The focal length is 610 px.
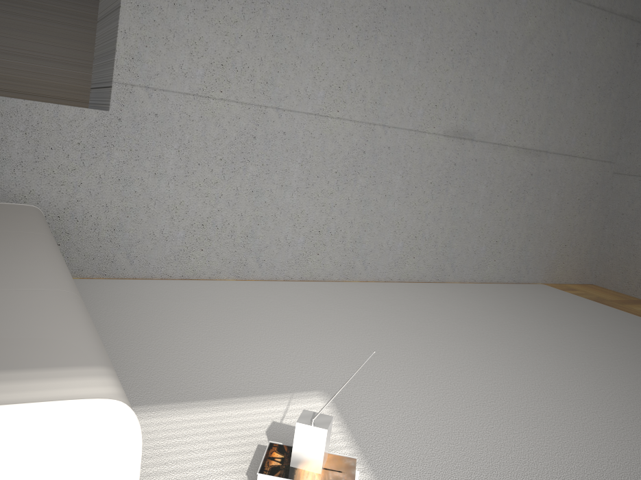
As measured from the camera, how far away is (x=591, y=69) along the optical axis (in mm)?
5382

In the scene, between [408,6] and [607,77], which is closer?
[408,6]

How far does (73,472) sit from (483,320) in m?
3.34

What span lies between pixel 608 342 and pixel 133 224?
3.06 m

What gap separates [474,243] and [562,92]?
1.56 metres

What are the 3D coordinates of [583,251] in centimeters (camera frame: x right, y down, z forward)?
(249, 11, 582)

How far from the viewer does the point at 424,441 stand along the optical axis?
2214mm

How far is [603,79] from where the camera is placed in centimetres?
548

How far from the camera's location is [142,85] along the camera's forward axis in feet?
11.7

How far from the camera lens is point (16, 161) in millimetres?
3337

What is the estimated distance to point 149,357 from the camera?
2605 mm

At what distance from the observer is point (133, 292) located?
3.51 meters

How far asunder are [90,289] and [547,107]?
13.1 feet

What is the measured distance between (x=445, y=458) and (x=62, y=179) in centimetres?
259

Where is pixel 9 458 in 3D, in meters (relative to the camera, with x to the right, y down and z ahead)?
(-0.49, 0.34, 0.97)

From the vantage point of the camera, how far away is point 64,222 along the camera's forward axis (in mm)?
3527

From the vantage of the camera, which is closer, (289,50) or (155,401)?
(155,401)

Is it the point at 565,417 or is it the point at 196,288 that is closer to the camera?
the point at 565,417

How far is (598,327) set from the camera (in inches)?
168

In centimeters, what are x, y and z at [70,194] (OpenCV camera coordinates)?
(-146, -26, 351)

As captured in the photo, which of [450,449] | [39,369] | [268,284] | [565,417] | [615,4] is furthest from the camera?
[615,4]

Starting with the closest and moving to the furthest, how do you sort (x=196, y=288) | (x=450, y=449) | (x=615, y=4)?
(x=450, y=449), (x=196, y=288), (x=615, y=4)

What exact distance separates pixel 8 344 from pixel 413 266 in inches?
153
